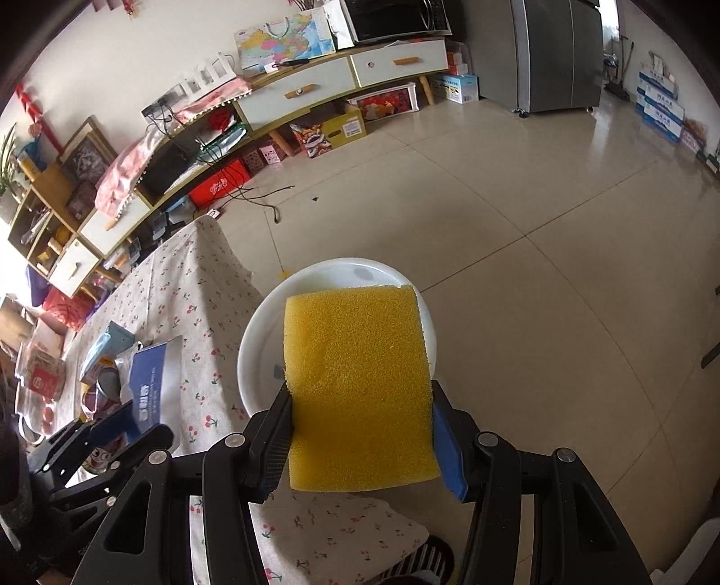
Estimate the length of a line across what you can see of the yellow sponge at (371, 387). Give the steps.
True size ≈ 5.5 cm
Edges: (291, 394), (429, 383)
Apparent size = √((429 - 291)² + (394 - 383)²) = 138 px
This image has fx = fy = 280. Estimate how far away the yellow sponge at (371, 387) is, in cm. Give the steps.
Depth = focal length × true size / apparent size = 280 × 5.5 / 138 = 11.2 cm
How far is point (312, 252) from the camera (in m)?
0.73
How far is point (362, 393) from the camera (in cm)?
10.4
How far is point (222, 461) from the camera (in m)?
0.06
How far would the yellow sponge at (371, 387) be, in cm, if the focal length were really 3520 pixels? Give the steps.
Depth = focal length × true size / apparent size = 3520 × 5.5 / 138 = 140.3 cm
